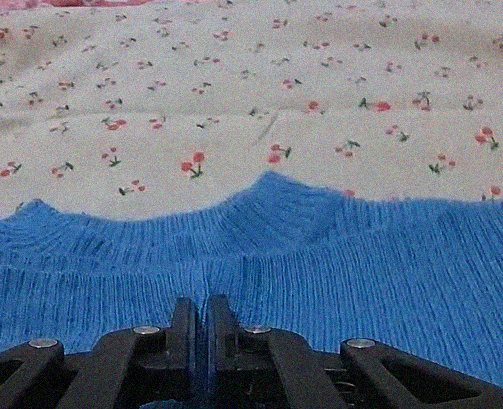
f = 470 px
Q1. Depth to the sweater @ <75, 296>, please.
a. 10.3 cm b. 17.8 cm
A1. b

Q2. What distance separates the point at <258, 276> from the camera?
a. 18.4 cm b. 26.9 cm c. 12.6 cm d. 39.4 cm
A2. a

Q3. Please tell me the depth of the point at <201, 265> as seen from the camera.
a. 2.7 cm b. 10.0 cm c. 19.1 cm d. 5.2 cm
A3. c

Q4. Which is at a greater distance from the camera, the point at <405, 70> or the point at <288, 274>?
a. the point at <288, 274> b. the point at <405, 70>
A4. b

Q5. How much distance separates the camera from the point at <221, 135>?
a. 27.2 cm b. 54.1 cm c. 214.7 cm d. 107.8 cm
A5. a

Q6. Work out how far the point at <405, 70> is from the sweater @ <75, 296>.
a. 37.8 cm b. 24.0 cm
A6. b

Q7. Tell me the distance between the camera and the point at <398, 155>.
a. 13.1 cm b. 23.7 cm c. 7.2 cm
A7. b

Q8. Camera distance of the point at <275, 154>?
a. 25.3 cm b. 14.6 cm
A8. a

